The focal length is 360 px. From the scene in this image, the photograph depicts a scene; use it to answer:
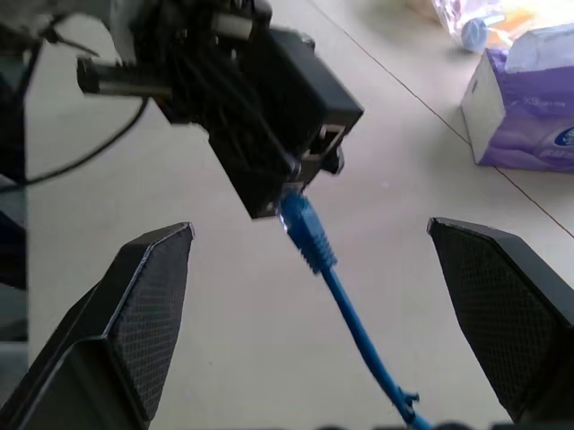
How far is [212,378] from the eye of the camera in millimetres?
221

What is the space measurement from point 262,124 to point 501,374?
97mm

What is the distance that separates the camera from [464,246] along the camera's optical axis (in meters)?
0.085

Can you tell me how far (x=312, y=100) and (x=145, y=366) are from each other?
8.8cm

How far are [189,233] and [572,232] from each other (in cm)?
31.5

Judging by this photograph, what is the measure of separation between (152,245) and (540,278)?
77 mm

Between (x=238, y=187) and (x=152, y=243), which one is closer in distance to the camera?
(x=152, y=243)

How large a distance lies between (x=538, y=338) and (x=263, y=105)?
0.106m

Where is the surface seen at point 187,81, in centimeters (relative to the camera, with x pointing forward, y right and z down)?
(14.3, -3.8, -5.4)

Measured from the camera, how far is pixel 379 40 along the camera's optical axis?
0.468m

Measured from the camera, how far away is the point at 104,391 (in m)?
0.060

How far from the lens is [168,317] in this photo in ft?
0.259

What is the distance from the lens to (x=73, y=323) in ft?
0.199

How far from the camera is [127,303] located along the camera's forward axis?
0.062m

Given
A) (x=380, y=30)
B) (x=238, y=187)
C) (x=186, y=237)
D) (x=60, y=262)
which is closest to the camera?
(x=186, y=237)

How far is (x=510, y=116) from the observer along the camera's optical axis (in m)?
0.283

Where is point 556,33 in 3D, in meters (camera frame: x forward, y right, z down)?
(0.274, 0.215, -0.142)

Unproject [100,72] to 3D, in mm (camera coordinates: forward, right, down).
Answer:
(137, -71, -56)

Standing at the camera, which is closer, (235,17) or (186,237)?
(186,237)

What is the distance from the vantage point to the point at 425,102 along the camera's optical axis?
387 millimetres

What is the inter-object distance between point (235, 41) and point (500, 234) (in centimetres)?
12.6

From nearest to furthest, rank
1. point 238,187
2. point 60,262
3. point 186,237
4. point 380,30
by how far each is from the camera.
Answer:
point 186,237, point 238,187, point 60,262, point 380,30

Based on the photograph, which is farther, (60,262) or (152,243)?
(60,262)
